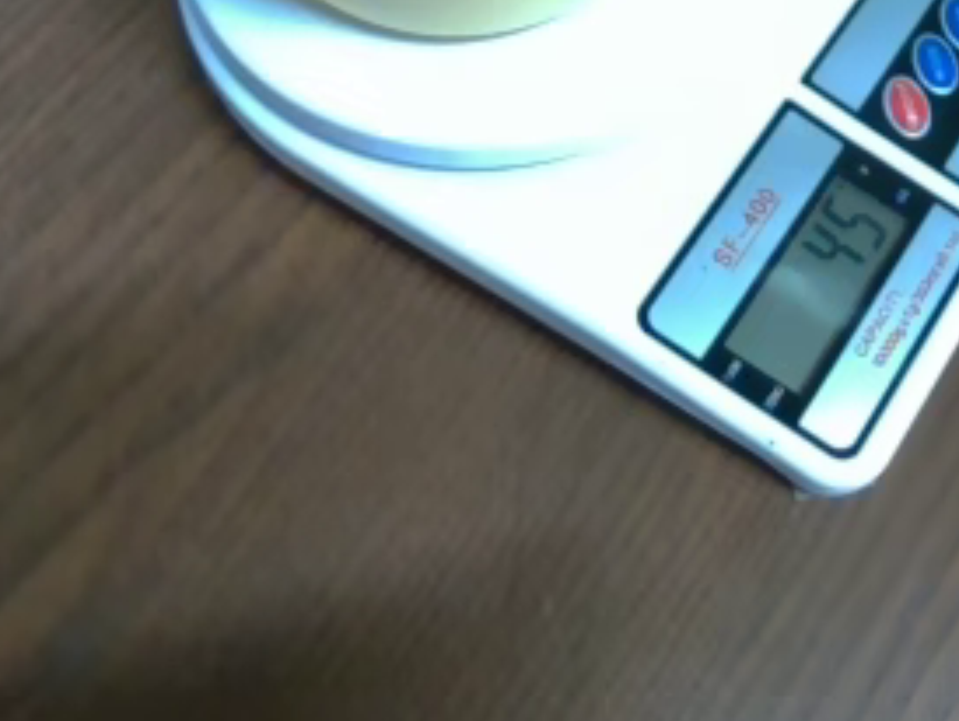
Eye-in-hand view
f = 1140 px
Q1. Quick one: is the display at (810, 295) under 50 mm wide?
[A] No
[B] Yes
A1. B

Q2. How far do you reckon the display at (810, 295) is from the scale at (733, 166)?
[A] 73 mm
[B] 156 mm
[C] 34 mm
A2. C

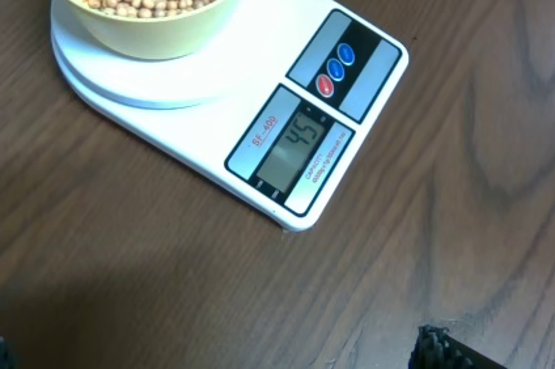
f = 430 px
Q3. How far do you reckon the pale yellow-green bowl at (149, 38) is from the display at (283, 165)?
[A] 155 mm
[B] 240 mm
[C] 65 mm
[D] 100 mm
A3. D

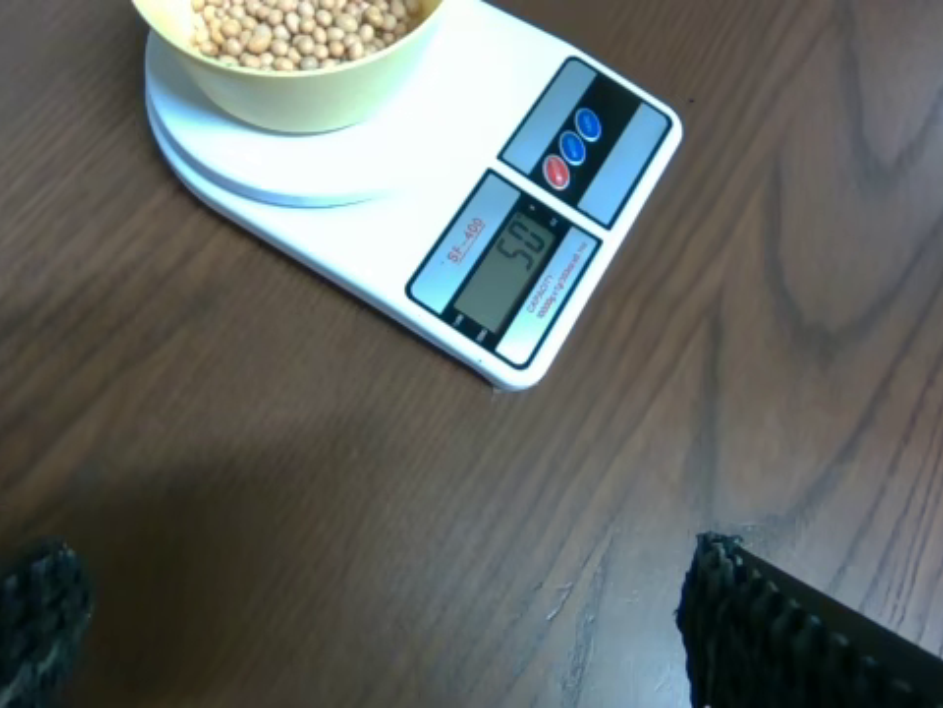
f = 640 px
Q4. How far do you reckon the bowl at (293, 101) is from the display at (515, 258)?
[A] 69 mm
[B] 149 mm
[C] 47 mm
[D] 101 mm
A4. D

